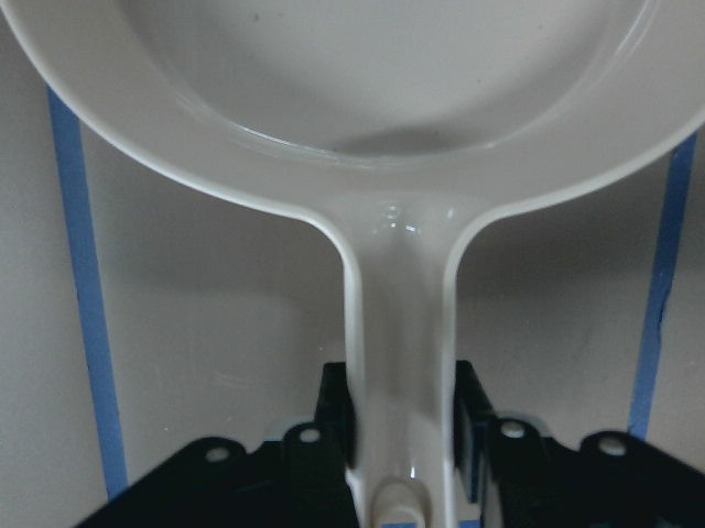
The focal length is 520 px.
* **depth at point (53,180):** 19.3cm
* **which nearer point (55,69) vs point (186,323):** point (55,69)
* **depth reading for point (462,136):** 19.5cm
* **greater camera distance (point (388,191), point (507,227)):** point (507,227)
* **lens-to-point (195,249) distance:** 20.4cm
* **dist point (53,180) to point (55,69):** 7.8cm
